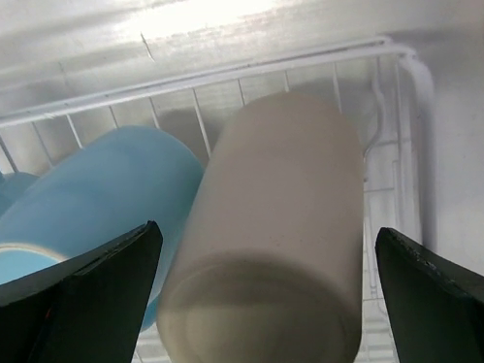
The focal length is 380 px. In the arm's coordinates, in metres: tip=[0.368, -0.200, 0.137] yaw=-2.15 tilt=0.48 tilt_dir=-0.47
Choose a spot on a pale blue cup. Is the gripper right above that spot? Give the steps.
Pale blue cup: pixel (136, 176)
Going straight down, the gripper lands at: (267, 233)
Gap right in the picture ≈ -0.067 m
Gap up in the picture ≈ 0.009 m
Picture right, in the arm's axes = (cos(yaw), sin(yaw)) = (cos(-2.15), sin(-2.15)) = (-0.547, -0.837)
Picture up, in the arm's axes = (-sin(yaw), cos(yaw)) = (0.837, -0.547)
Move = gap right × picture right + gap up × picture up = -0.067 × (-0.547, -0.837) + 0.009 × (0.837, -0.547) = (0.044, 0.051) m
Goal = tip + move = (0.368, -0.200) + (0.044, 0.051) = (0.412, -0.149) m
Length of the move = √(0.044² + 0.051²) = 0.067 m
Lined up (within 0.02 m)? 0.067 ≥ 0.02, so no
